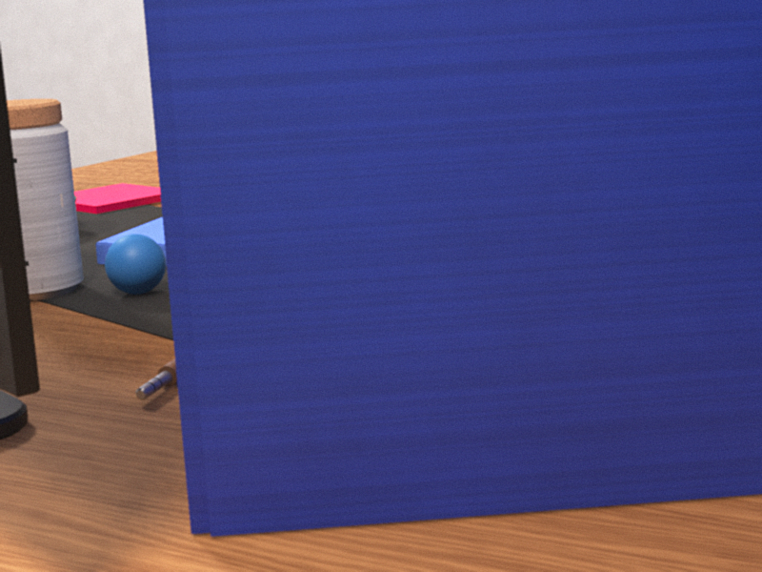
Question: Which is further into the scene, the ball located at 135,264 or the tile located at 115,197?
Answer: The tile is further.

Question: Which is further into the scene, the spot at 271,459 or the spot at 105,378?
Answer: The spot at 105,378 is further.

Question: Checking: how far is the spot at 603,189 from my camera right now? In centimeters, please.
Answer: The spot at 603,189 sits about 46.7 cm away.

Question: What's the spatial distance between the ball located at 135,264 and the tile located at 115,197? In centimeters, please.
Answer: That's roughly 40.5 cm.

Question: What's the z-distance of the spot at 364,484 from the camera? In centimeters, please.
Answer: Approximately 48.5 cm.

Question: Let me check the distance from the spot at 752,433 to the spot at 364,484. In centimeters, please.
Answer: The distance is about 14.6 cm.

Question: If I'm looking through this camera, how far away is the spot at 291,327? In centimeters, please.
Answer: 47.0 cm or so.

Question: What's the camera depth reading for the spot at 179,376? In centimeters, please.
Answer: Somewhere near 47.4 cm.

